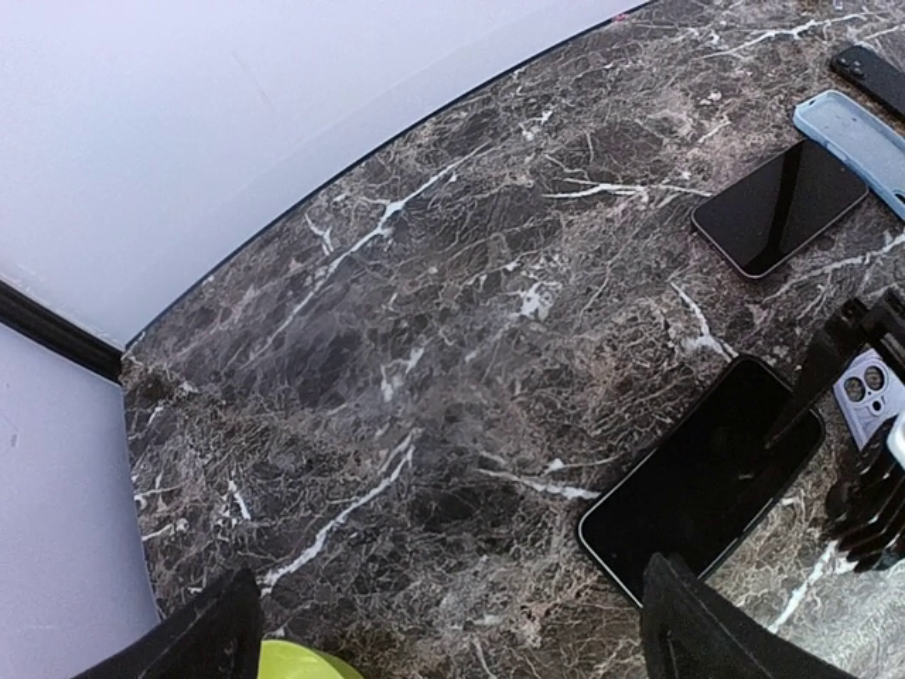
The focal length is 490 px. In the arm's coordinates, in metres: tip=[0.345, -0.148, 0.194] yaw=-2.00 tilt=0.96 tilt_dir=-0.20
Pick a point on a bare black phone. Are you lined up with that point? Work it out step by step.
Bare black phone: pixel (709, 481)
Where the gripper would land if it went straight down: (555, 583)
Gap right in the image ≈ 0.091 m
Gap up in the image ≈ 0.044 m
Image right, in the arm's axes = (cos(yaw), sin(yaw)) = (cos(-2.00), sin(-2.00)) = (-0.416, -0.909)
Image up, in the arm's axes = (-sin(yaw), cos(yaw)) = (0.909, -0.416)
Move = gap right × image right + gap up × image up = 0.091 × (-0.416, -0.909) + 0.044 × (0.909, -0.416) = (0.002, -0.101) m
New position = tip + move = (0.345, -0.148) + (0.002, -0.101) = (0.347, -0.249) m
Length of the move = √(0.002² + (-0.101)²) = 0.101 m
Lined up (within 0.02 m)? 0.101 ≥ 0.02, so no
